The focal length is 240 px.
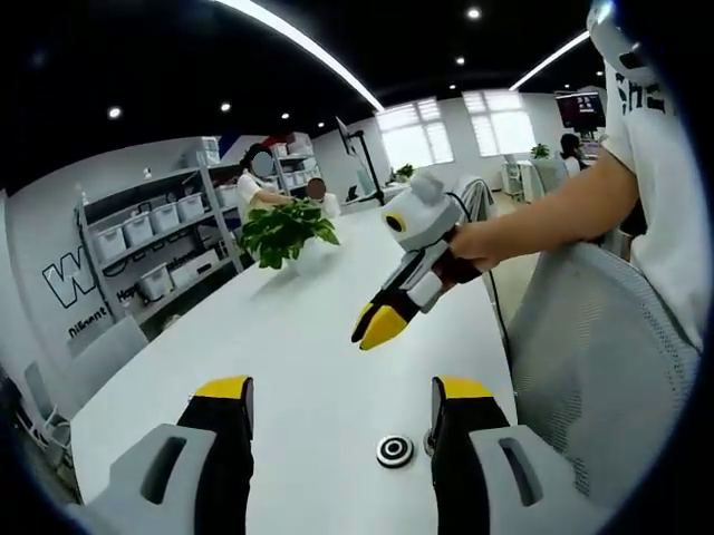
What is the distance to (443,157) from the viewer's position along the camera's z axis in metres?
4.98

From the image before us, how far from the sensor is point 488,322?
37.0 cm

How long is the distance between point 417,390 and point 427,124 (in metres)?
6.11

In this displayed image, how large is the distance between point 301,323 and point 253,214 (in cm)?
48.7

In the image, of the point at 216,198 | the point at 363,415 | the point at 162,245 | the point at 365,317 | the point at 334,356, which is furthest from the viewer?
the point at 216,198

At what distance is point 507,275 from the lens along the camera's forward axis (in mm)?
1868

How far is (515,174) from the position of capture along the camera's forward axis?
13.104 feet

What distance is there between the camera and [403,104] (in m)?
4.67

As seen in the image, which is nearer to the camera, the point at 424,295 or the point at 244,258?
the point at 424,295

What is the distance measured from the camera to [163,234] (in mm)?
1615

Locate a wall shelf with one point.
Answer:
[135, 251]

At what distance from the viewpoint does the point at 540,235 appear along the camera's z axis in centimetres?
21.9

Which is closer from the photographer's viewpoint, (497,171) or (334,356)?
(334,356)

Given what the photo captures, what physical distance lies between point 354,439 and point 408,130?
6145 millimetres

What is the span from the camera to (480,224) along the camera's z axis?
243 mm

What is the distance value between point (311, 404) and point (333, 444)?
88 millimetres

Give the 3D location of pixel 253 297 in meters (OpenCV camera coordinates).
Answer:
(-0.371, 0.095, 0.853)

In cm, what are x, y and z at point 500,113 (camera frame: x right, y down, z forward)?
(373.6, -396.8, 397.0)
